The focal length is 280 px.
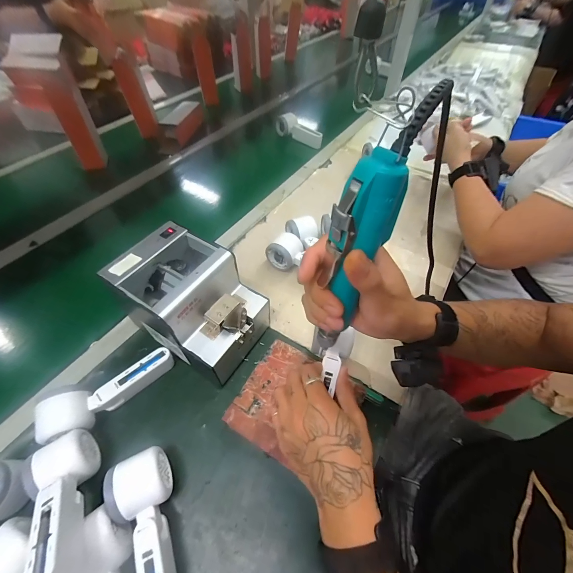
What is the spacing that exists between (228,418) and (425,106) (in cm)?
35.9

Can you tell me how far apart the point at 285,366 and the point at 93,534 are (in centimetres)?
25.7

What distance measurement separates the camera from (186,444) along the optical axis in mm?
358

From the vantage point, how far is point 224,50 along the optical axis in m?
1.24

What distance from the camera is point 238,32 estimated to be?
38.75 inches

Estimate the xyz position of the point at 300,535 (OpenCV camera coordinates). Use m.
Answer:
(0.016, 0.280, 0.309)

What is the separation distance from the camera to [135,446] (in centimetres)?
35.1

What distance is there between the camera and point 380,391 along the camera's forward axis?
0.40 meters

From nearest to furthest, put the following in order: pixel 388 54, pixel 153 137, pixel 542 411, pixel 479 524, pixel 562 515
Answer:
1. pixel 562 515
2. pixel 479 524
3. pixel 153 137
4. pixel 542 411
5. pixel 388 54

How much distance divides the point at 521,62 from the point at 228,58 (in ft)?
4.86

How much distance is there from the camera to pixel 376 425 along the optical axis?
14.79 inches

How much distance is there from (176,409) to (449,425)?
0.47m

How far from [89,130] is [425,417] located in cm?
102.9

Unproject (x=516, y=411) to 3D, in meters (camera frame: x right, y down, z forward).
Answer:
(0.878, 0.477, 1.049)

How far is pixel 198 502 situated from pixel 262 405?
5.07 inches

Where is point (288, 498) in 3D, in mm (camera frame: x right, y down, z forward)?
(2, 256, 332)

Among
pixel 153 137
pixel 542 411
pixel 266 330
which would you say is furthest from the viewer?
pixel 542 411

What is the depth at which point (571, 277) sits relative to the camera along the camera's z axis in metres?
0.50

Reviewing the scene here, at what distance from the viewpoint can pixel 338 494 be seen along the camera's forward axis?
9.87 inches

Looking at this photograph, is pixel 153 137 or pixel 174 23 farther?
pixel 174 23

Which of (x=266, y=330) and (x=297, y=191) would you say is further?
(x=297, y=191)

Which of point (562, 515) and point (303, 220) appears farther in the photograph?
point (303, 220)

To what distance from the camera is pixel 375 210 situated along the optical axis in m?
0.19
